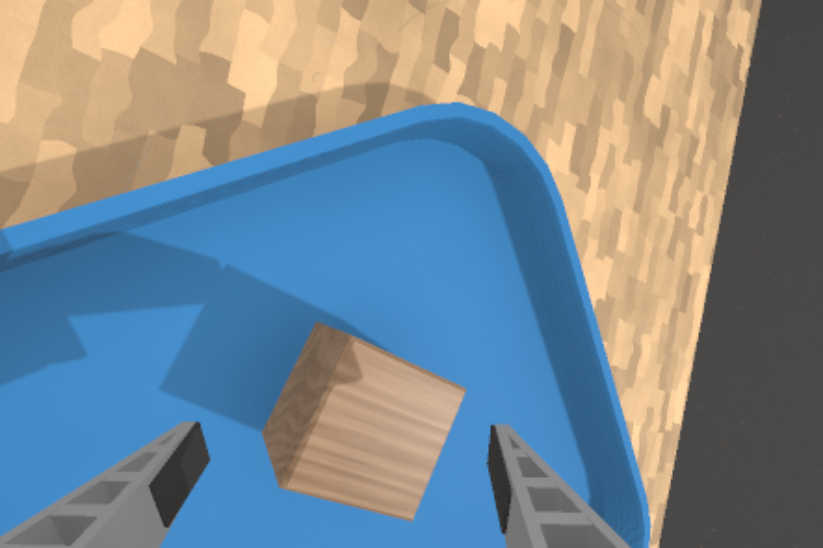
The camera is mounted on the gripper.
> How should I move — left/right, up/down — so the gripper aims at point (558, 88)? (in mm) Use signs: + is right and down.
(+97, -95)
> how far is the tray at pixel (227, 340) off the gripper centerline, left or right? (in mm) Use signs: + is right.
-54
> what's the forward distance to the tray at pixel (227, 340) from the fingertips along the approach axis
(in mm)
52
